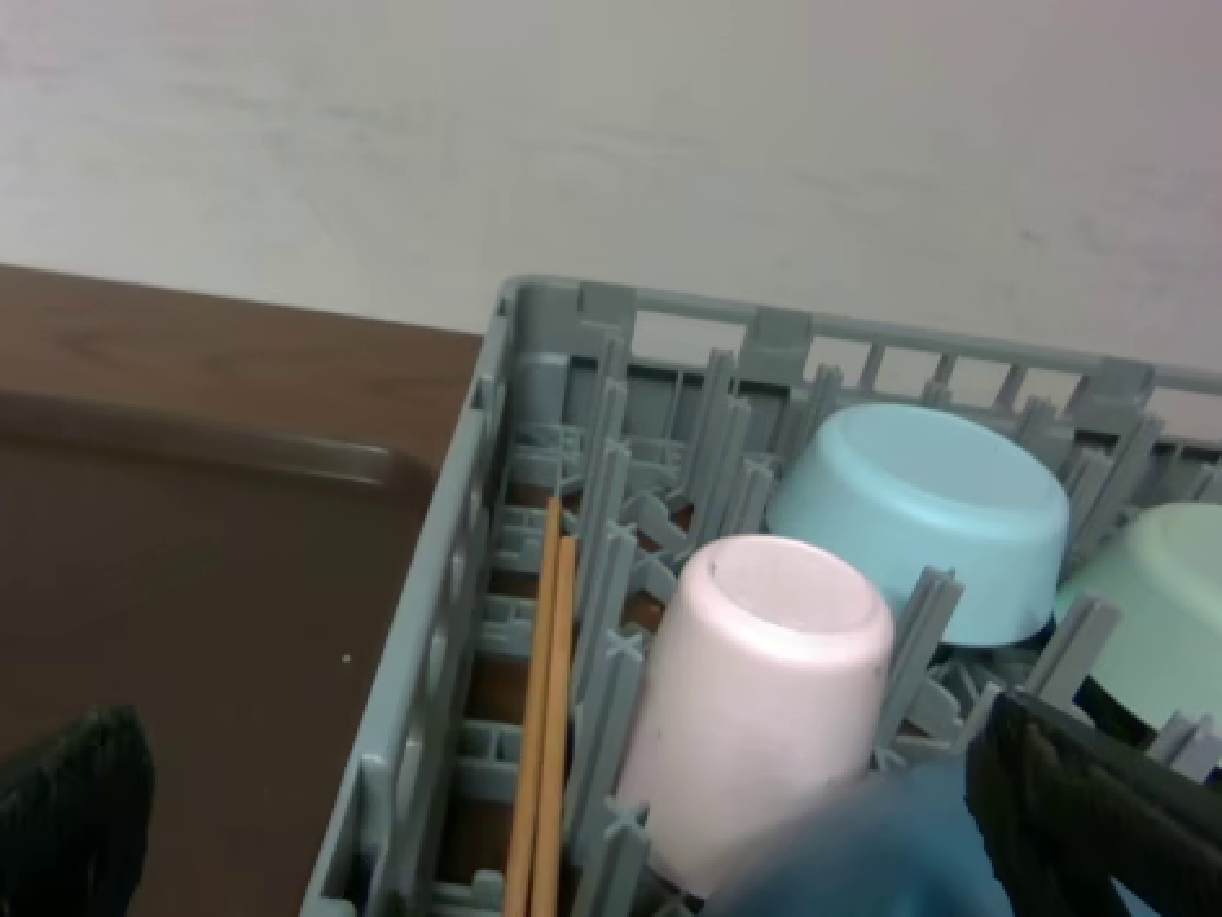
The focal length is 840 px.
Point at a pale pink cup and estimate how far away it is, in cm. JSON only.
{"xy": [752, 736], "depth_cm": 21.0}
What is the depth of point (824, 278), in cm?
58.5
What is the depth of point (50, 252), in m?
0.622
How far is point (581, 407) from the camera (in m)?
0.475
